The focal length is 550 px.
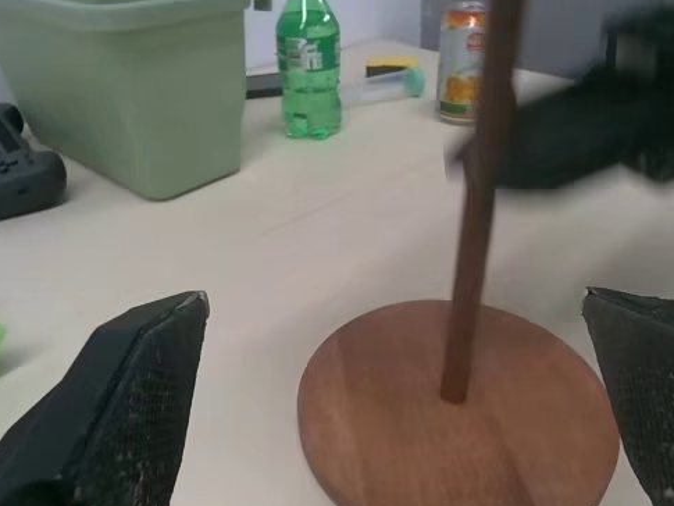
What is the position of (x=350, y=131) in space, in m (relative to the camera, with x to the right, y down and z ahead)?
(0.014, -0.128, 0.582)

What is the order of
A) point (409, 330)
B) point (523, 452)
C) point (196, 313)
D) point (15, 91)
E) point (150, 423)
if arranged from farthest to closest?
point (15, 91), point (409, 330), point (523, 452), point (196, 313), point (150, 423)

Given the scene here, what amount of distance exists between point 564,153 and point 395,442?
131mm

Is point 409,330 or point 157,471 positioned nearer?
point 157,471

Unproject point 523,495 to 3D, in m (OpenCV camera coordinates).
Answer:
(0.070, 0.091, 0.202)

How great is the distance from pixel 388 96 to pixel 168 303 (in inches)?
23.87

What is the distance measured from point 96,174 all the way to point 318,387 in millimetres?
349

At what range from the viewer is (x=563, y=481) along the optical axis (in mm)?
206

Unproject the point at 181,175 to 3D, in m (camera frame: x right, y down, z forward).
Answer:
(-0.127, -0.063, 0.450)

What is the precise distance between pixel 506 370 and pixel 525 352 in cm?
1.7

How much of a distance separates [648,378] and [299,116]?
0.502 m

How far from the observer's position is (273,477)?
8.91 inches

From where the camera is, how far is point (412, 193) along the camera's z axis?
447mm

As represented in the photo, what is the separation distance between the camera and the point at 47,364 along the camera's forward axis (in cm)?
28.8

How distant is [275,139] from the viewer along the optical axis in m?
0.565

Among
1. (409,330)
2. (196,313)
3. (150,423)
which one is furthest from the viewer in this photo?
(409,330)

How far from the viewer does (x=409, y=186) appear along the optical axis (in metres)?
0.458

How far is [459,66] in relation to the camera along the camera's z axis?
0.547 metres

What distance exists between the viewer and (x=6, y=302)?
0.339 m

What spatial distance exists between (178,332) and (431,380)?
18.4 centimetres

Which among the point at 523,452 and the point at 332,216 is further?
the point at 332,216

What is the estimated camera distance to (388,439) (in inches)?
8.90

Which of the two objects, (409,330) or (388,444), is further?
(409,330)
